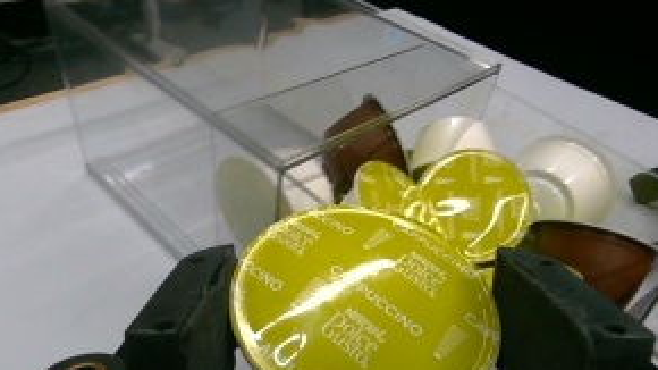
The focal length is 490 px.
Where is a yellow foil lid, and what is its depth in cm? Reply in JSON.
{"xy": [366, 316], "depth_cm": 9.1}
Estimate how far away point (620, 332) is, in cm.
7.0
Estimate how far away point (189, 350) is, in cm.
7.1
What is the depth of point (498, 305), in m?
0.096
